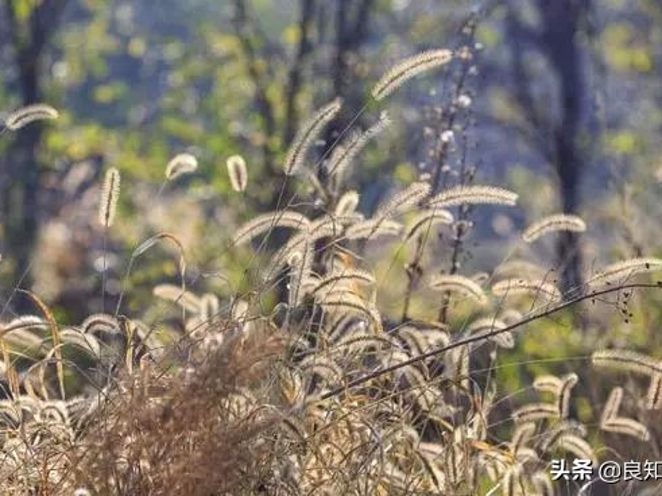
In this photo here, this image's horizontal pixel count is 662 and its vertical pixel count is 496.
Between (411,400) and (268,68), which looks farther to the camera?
(268,68)

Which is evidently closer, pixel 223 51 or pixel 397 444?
pixel 397 444

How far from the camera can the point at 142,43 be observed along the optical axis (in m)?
13.4

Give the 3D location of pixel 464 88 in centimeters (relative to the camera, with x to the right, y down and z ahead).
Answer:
(47, -57, 566)

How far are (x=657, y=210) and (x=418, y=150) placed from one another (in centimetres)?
502

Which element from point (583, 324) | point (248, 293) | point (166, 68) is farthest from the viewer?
point (166, 68)

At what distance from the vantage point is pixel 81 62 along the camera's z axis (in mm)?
14317

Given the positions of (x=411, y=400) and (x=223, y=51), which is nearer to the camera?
(x=411, y=400)

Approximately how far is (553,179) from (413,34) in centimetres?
213

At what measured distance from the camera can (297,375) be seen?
13.4 ft

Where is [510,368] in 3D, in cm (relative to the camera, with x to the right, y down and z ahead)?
(86, 58, 760)

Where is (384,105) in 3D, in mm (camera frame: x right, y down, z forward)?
(367, -968, 10825)

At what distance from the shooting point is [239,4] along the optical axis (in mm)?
9505

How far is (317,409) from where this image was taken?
13.4 feet

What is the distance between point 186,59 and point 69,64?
2.68 m

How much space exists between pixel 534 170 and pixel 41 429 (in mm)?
21007

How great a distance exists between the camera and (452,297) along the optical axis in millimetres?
4897

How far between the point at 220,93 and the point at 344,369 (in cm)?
755

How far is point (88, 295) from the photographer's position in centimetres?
1115

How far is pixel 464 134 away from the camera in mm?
5325

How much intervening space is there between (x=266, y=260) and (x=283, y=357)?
3.55 m

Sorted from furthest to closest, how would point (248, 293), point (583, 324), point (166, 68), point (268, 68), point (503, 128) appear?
point (166, 68) → point (503, 128) → point (268, 68) → point (583, 324) → point (248, 293)

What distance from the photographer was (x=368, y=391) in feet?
14.1
